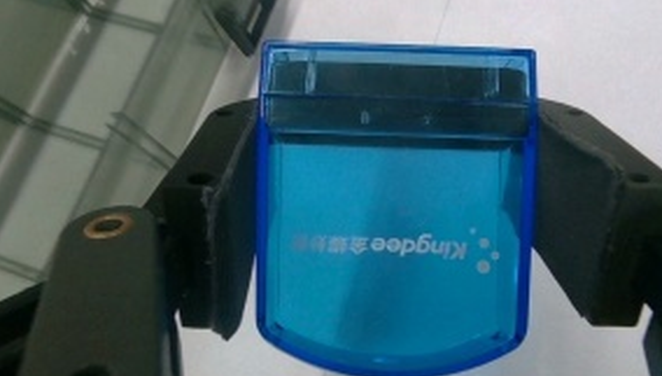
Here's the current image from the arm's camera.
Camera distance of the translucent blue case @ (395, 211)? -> 84 mm.
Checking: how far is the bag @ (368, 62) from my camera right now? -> I can't see the bag here.
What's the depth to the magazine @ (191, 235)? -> I don't see any magazine in this image.
